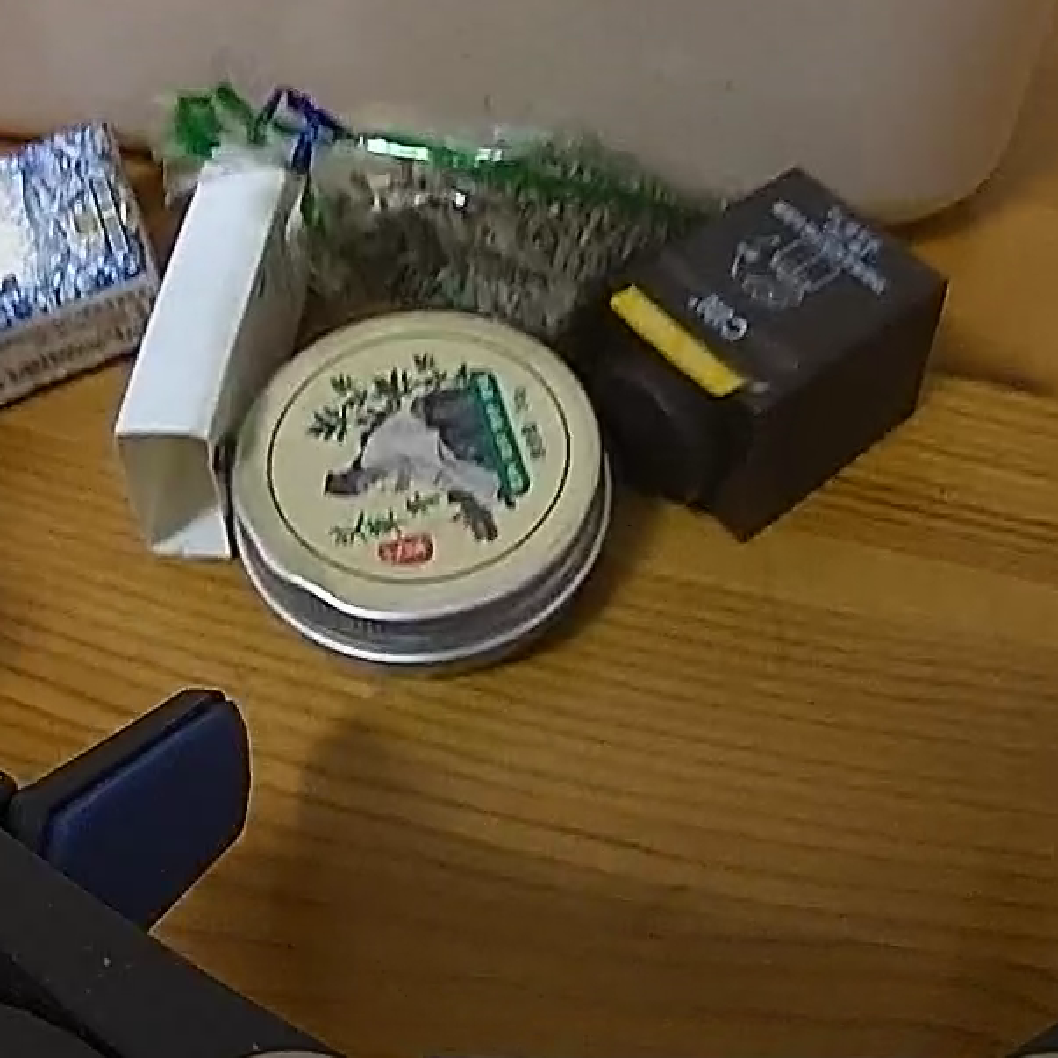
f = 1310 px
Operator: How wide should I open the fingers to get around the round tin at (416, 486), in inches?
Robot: Best guess: 2 in.
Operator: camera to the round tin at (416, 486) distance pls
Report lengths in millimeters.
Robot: 177 mm or so.
